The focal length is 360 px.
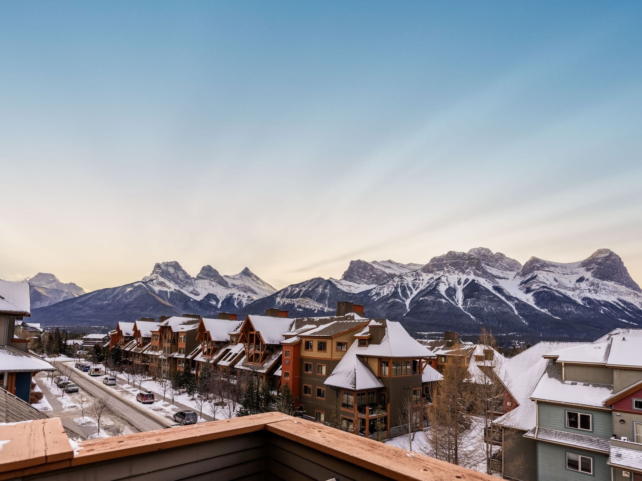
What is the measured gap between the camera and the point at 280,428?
3.17 meters

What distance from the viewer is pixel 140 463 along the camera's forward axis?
2.60 meters

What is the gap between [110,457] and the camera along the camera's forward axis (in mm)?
2408

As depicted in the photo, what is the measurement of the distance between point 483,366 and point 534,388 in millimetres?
6074

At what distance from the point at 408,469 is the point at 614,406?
22185mm

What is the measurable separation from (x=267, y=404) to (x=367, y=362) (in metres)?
9.99

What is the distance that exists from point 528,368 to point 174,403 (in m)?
34.8

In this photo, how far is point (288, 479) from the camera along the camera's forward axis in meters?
3.13

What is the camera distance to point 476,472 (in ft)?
7.48

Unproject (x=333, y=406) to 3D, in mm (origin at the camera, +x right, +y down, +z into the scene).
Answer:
(1043, 14109, 30250)

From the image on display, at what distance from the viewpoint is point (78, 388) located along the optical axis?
45688 millimetres

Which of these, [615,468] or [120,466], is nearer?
[120,466]

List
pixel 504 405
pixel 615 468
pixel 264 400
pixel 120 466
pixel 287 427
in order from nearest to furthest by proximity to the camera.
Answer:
pixel 120 466, pixel 287 427, pixel 615 468, pixel 504 405, pixel 264 400

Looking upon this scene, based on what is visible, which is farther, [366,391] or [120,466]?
[366,391]

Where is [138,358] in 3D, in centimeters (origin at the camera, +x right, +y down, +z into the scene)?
(-3344, 2161, 6519)

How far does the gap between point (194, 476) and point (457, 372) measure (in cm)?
3175

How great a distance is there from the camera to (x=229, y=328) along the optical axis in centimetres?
5141

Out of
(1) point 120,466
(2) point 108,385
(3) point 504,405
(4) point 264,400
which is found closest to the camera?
(1) point 120,466

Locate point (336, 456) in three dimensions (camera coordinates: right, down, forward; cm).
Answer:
(11, 163, 268)

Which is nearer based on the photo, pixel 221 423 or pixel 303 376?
pixel 221 423

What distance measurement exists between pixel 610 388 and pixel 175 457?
2385cm

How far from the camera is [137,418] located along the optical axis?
32438 mm

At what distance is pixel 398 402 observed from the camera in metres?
30.4
